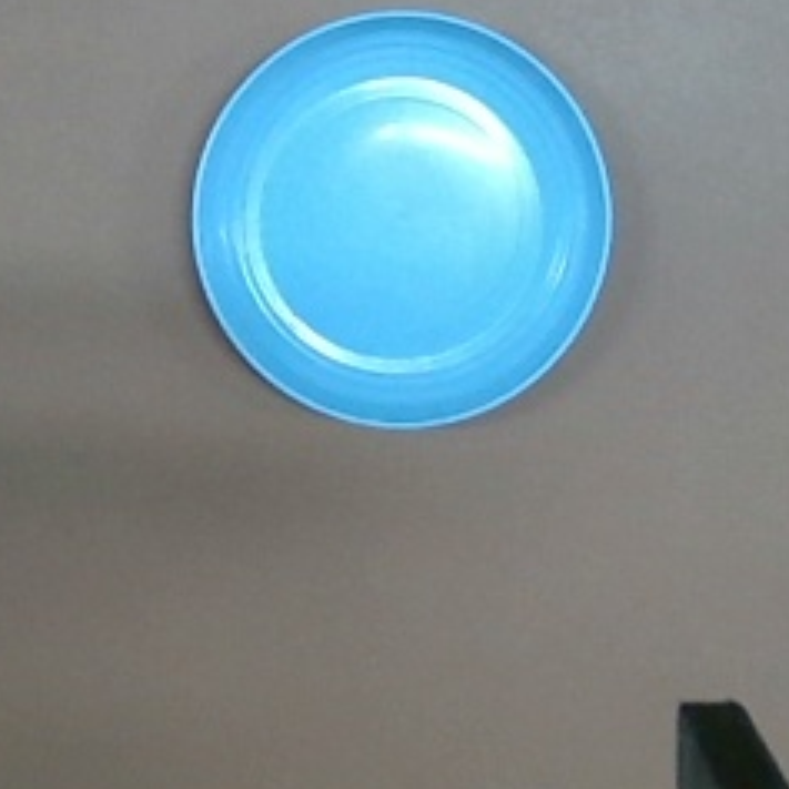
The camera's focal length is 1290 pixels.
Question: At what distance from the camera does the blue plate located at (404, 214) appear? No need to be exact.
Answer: It's 63 centimeters away.

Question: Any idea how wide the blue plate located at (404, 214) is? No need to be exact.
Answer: Around 20 centimeters across.

